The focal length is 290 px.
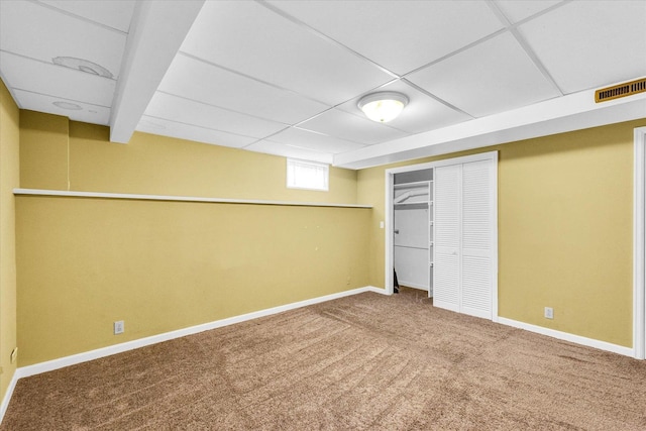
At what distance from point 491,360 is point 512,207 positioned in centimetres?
193

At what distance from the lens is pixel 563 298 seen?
330 centimetres

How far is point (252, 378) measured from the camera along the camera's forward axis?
2.51m

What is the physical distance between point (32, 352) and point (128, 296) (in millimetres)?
797

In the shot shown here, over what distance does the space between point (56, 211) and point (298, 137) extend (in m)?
2.61

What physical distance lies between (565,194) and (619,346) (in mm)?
1623

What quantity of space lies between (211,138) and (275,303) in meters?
2.43

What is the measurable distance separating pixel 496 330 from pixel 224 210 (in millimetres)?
3690

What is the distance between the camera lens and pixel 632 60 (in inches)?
79.2

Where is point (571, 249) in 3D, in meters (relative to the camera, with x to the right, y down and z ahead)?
(2.78, 0.38, 3.25)

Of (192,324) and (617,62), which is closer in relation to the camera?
(617,62)

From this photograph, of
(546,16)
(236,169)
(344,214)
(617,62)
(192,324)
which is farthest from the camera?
(344,214)

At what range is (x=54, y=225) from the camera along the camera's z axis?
268 centimetres

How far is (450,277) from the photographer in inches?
172

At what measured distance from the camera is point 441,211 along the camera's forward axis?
4488mm

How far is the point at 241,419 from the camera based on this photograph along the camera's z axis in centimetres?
200

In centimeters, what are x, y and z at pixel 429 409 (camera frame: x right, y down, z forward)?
(77, 141, 211)

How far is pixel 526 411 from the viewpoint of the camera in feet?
6.86

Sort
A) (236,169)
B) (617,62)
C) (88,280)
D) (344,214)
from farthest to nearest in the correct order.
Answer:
1. (344,214)
2. (236,169)
3. (88,280)
4. (617,62)

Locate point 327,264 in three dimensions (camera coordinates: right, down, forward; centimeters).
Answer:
(8, 84, 493)

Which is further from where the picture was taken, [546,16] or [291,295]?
[291,295]

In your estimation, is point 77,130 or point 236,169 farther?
point 236,169

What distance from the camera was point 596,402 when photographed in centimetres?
219
